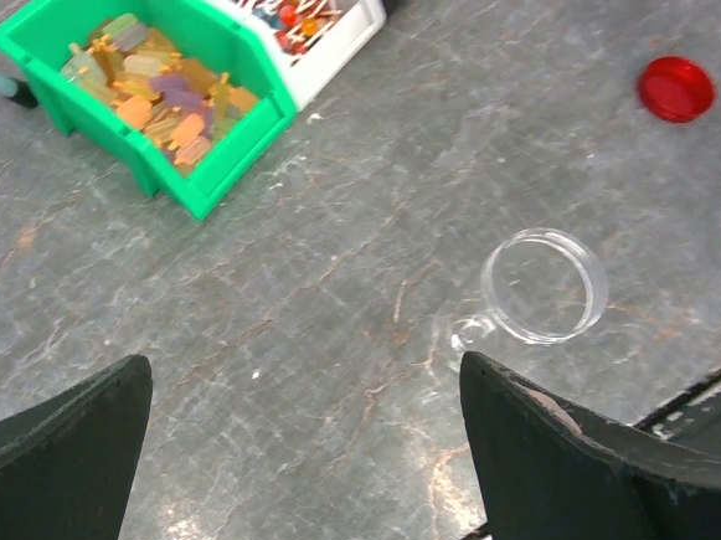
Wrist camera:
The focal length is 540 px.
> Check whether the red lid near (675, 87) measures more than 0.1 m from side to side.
no
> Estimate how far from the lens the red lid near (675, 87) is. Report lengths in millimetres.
472 mm
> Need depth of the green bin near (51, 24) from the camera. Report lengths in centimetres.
38.3 cm
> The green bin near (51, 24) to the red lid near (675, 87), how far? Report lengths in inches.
20.4 in
